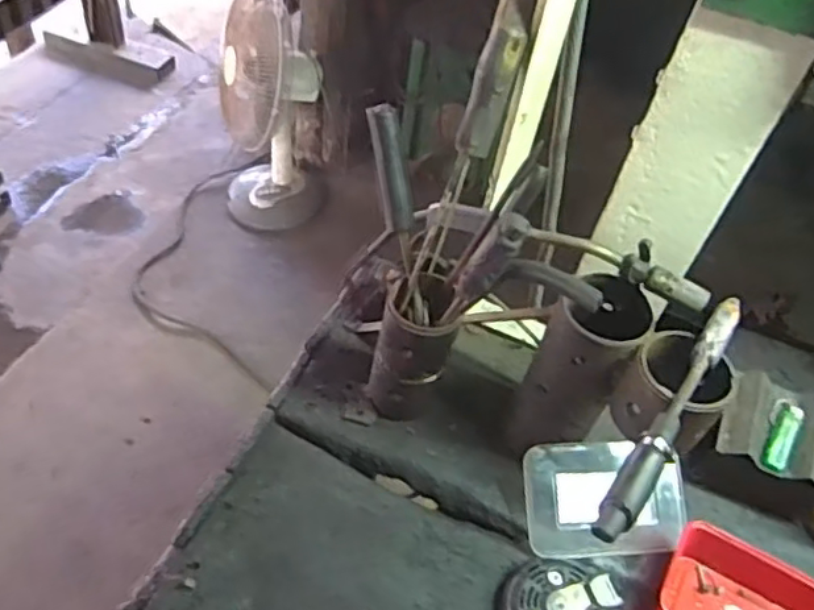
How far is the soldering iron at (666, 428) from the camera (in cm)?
63.0
